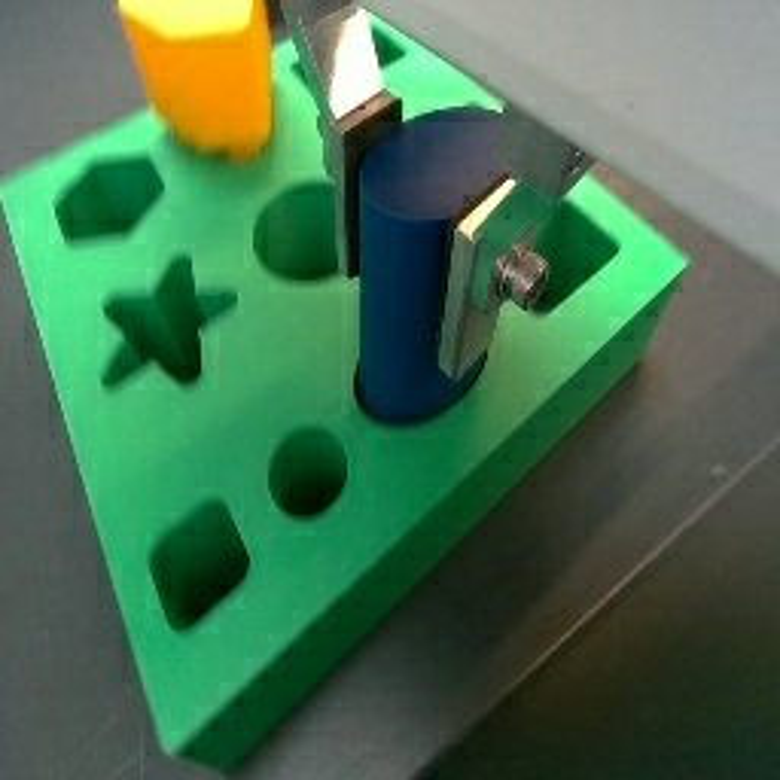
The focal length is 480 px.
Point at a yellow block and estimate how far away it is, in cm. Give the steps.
Pixel: (199, 74)
Edge pixels: (144, 80), (272, 80)
Size in the image = 272 − 144 = 128 px
True size ≈ 5.9 cm
Distance from the camera = focal length × true size / size in the image = 480 × 5.9 / 128 = 22.1 cm
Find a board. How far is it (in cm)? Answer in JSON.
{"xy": [580, 354], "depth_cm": 18.0}
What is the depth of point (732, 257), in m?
0.269
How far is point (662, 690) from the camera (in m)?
0.174
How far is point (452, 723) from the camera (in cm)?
17.2
